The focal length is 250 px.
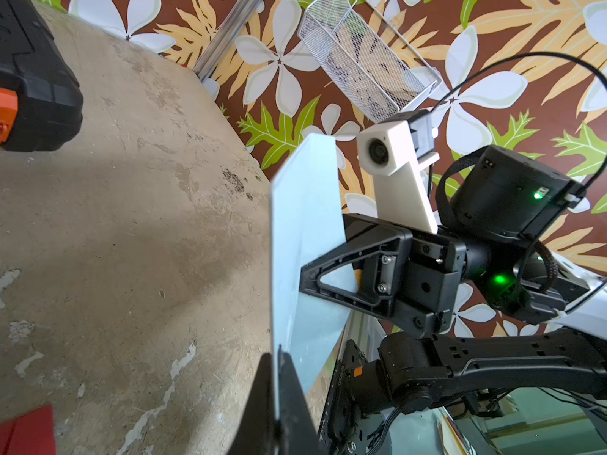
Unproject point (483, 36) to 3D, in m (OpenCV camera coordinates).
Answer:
(0.347, -0.348, 0.529)

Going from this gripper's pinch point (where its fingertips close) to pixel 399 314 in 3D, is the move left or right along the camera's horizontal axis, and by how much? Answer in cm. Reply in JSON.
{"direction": "right", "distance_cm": 8.0}

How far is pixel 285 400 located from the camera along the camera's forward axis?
0.232ft

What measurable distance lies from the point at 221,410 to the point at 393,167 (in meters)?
0.265

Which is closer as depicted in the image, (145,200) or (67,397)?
(67,397)

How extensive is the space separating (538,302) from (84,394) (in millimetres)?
380

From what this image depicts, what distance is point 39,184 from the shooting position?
0.712 feet

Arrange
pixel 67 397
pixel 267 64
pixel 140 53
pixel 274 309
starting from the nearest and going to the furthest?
pixel 274 309
pixel 67 397
pixel 140 53
pixel 267 64

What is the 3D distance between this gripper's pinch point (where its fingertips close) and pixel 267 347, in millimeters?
277

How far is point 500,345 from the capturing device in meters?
0.391

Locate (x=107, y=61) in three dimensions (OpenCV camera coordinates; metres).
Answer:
(-0.331, -0.263, 0.393)

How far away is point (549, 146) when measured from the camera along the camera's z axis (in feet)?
1.761

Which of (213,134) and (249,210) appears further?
(213,134)

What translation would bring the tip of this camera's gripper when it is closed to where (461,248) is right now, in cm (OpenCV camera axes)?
(11.5, -3.6, 8.8)

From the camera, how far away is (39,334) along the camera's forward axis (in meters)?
0.169

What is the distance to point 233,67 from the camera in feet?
2.326

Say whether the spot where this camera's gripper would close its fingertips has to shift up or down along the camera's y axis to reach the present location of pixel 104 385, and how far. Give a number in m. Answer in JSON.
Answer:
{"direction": "down", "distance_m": 0.067}

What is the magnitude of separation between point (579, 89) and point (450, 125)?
19.4cm

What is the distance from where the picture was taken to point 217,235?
38.7cm

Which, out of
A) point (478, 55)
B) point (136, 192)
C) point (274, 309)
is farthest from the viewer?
point (478, 55)

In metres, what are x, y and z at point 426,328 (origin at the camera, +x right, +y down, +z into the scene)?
(0.085, 0.066, 0.188)

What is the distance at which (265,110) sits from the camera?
70.6 centimetres

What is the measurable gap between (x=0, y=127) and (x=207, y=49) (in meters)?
0.633

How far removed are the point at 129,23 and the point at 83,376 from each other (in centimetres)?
62.6

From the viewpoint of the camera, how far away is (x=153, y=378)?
0.216m

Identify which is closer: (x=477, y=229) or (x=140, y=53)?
(x=477, y=229)

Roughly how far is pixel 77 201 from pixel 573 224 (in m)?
0.826
